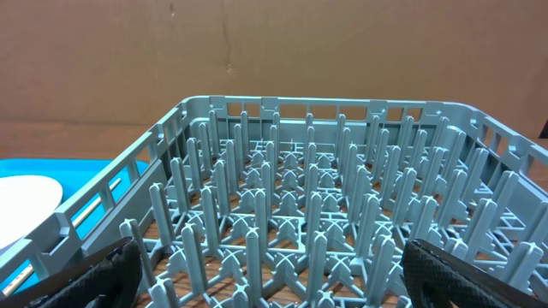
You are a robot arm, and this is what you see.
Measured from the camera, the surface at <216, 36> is 0.540 m away.
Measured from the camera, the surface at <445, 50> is 0.520 m away.
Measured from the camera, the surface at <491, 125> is 0.405 m away.
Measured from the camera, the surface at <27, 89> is 0.629 m away.
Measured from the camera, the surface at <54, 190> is 0.377 m away.
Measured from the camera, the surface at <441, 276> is 0.075 m away.
